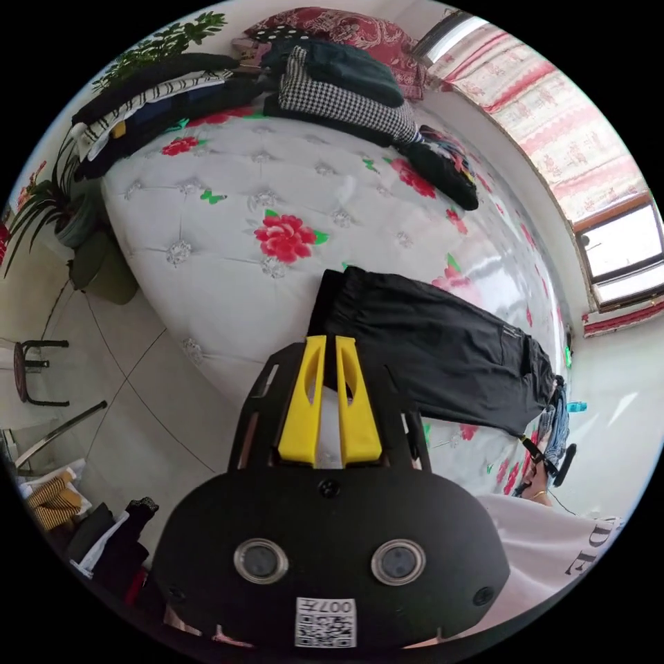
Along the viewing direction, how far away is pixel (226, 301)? approx. 0.169 m
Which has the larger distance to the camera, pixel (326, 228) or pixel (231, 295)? pixel (326, 228)
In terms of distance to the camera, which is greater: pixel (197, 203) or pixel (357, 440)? pixel (197, 203)
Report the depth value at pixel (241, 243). approx. 0.183 m
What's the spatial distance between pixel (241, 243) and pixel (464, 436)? approx. 0.416 m
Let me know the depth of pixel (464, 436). approx. 0.249 m
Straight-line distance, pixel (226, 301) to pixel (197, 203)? approx. 0.144 m
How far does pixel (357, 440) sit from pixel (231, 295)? approx. 0.171 m
